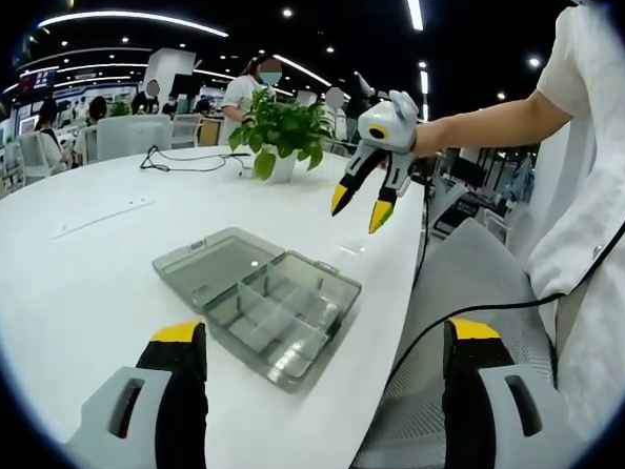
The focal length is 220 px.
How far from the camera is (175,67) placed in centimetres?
314.8

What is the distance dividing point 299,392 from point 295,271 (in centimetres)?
17.3

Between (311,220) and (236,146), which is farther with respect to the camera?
(236,146)

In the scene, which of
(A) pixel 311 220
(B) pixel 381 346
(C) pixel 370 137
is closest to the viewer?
(B) pixel 381 346

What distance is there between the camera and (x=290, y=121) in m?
0.609

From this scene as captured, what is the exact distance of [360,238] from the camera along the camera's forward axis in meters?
0.506

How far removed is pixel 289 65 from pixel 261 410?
5711 millimetres

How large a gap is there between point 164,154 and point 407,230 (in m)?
1.078

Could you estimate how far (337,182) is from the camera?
94.2 centimetres

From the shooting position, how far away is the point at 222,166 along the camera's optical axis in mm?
794

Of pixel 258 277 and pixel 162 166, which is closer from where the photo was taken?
pixel 258 277

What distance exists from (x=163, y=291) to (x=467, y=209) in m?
2.974

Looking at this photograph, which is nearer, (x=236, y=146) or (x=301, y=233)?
(x=301, y=233)

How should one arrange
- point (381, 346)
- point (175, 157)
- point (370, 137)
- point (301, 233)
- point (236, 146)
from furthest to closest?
1. point (175, 157)
2. point (236, 146)
3. point (301, 233)
4. point (370, 137)
5. point (381, 346)

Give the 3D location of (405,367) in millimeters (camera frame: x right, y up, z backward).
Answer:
(111, -164, -218)

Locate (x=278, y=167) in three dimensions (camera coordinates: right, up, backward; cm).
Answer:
(-11.3, 21.8, -69.8)

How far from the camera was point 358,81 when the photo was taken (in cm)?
164.6

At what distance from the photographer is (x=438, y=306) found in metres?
0.269

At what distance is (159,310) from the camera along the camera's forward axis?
0.210m

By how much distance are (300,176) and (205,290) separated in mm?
736

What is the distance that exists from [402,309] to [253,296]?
0.749ft

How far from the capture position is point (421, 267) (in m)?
0.438

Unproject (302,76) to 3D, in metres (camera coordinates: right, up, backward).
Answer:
(-0.292, 3.889, -4.453)
